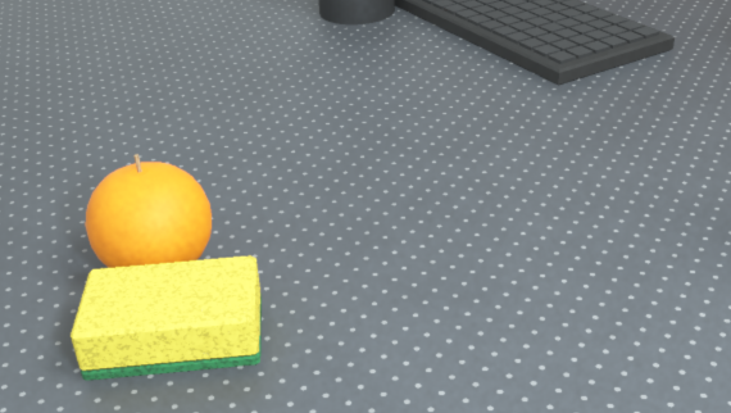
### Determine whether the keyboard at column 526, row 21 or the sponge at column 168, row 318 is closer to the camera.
the sponge

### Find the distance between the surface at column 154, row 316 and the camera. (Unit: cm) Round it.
46 cm

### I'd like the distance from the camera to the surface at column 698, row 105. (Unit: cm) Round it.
71 cm

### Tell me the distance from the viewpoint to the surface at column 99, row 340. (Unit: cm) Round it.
45 cm

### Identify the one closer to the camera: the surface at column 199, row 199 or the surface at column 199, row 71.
the surface at column 199, row 199

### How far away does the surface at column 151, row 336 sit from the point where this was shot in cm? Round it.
45 cm

